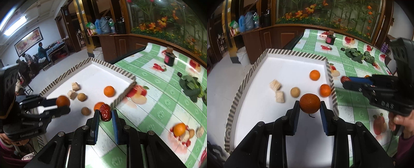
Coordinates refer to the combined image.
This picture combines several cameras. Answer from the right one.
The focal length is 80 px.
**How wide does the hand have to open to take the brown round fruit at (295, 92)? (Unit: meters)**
0.024 m

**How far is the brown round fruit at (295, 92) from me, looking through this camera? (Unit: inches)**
6.9 in

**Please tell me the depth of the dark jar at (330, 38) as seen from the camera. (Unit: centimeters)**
42.2 cm

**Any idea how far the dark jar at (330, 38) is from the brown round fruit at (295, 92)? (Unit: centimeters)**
41.8 cm

